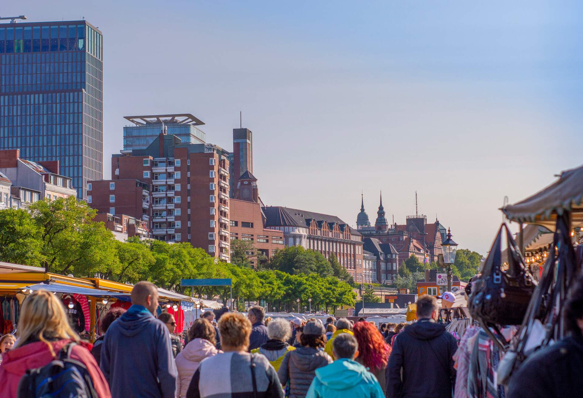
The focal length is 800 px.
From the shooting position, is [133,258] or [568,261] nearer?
[568,261]

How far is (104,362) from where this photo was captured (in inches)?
288

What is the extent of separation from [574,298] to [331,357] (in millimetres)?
6712

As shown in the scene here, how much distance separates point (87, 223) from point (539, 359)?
5780 cm

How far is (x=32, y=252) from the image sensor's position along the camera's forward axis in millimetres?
51094

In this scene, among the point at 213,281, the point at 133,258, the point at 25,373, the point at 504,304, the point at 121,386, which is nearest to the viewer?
the point at 25,373

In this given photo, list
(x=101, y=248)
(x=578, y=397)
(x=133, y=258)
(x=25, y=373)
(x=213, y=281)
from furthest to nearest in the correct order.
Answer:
(x=133, y=258) → (x=101, y=248) → (x=213, y=281) → (x=25, y=373) → (x=578, y=397)

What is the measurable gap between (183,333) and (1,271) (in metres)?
18.7

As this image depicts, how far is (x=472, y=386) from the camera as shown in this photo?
267 inches

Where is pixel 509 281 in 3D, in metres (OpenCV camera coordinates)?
(1.62, 0.61, 5.98)

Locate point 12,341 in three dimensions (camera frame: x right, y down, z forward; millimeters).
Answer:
(-3900, 1987, 11227)

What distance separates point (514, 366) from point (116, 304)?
16.0m

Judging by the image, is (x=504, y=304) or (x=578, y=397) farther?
(x=504, y=304)

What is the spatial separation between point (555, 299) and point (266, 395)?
7.71 ft

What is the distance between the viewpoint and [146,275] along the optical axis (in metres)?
77.3

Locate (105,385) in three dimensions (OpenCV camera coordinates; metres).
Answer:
(-1.15, 1.16, 4.99)

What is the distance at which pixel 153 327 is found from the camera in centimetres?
706

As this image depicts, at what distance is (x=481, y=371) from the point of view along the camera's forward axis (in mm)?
6734

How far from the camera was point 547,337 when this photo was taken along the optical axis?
4648mm

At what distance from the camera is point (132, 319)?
23.3 feet

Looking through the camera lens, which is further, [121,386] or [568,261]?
[121,386]

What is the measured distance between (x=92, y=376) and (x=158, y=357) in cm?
221

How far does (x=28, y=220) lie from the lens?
5266cm
